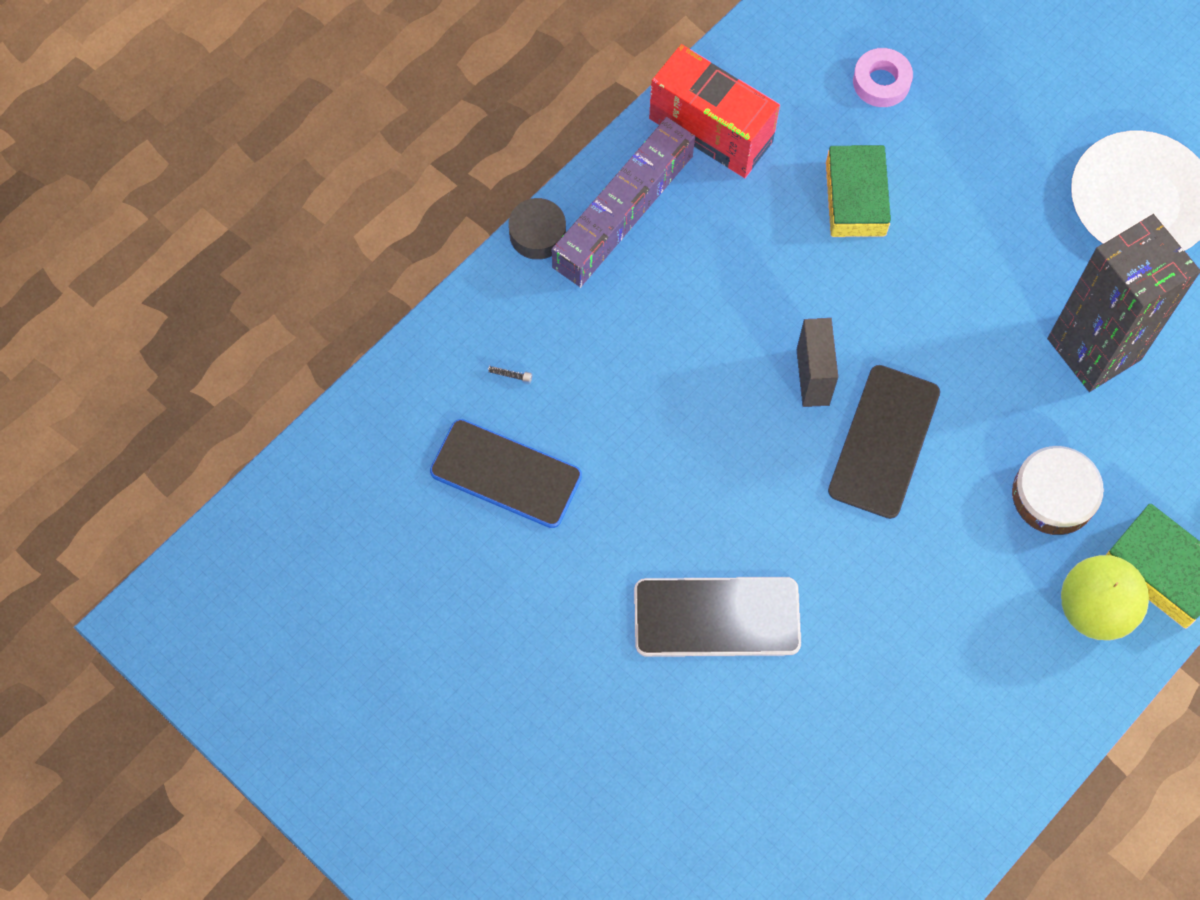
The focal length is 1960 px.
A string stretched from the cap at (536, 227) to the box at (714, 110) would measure 0.2 meters.
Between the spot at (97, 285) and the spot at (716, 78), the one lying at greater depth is the spot at (97, 285).
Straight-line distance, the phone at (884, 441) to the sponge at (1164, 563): 0.3 meters.
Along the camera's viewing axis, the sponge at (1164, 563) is 1.9 meters out.
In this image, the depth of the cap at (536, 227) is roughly 2.0 meters.
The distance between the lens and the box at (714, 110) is 2.0 meters.
